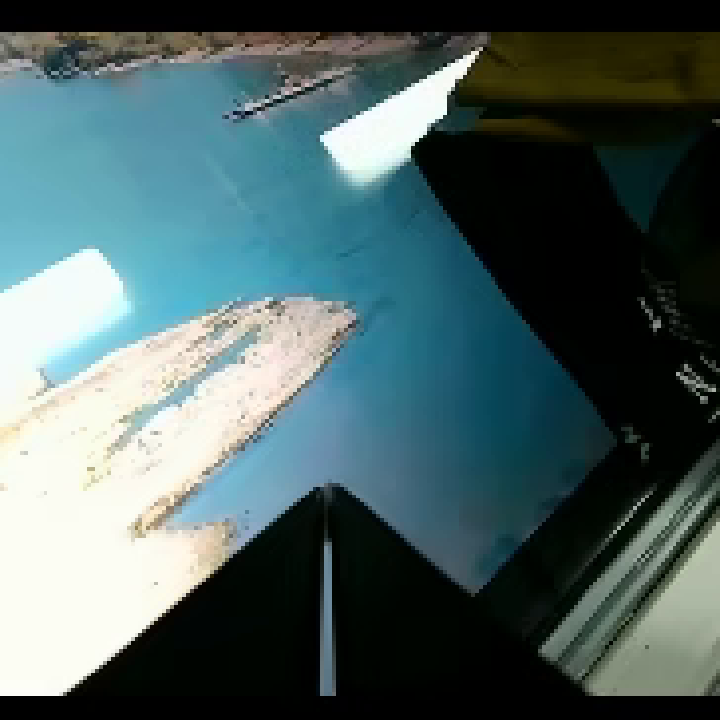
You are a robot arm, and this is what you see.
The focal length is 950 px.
From the lens, the surface at column 116, row 85 is about 72.3 cm away.
Looking at the surface at column 100, row 551 and the surface at column 373, row 322, the one further back is the surface at column 373, row 322.
Judging by eye, the surface at column 9, row 318 is 61.1 cm from the camera.
The distance from the camera to the surface at column 152, row 607 comes out to 57.4 cm.
